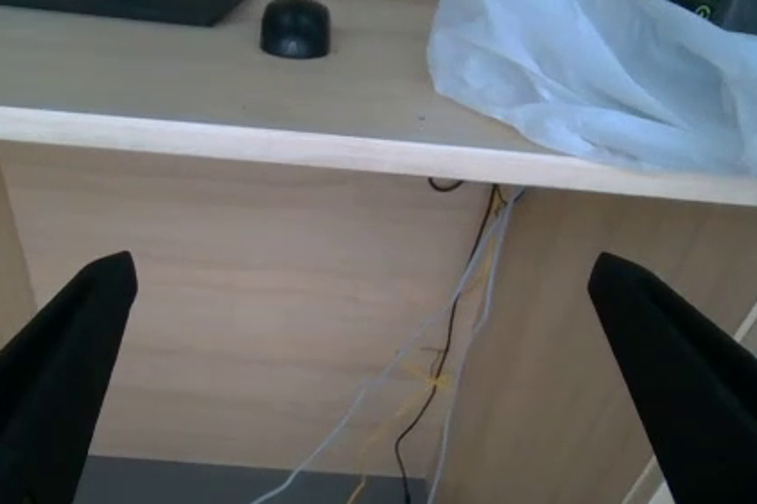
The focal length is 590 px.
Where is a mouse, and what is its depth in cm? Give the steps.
Position in the image: (295, 27)
Endpoints: (261, 27), (330, 27)
Span in pixels = 330 − 261 = 69 px
True span ≈ 4.9 cm
Depth = focal length × true span ÷ span in pixels = 590 × 4.9 ÷ 69 = 41.9 cm
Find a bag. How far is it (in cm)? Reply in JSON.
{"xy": [612, 85], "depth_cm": 28.7}
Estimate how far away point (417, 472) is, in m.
1.188
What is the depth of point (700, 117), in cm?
26.7
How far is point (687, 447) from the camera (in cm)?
9.6
